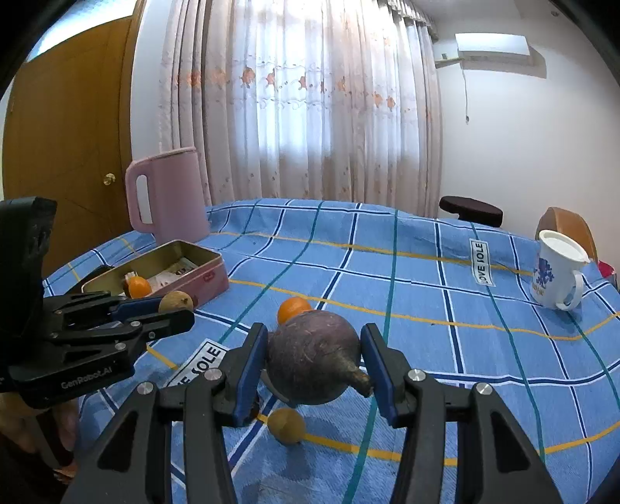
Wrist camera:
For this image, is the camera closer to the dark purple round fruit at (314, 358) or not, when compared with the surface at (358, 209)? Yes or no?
Yes.

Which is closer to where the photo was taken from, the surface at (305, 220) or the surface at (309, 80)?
surface at (305, 220)

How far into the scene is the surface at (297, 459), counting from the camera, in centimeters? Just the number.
11.9

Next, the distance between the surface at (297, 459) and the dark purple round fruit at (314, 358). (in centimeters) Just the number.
9.1

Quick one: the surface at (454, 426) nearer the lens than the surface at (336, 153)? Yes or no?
Yes.

